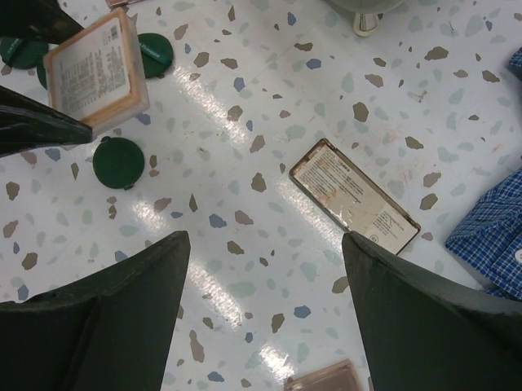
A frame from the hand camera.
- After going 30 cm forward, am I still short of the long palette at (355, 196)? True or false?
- False
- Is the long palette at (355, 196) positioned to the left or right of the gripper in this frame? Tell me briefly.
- Relative to my fingers, the long palette at (355, 196) is on my right.
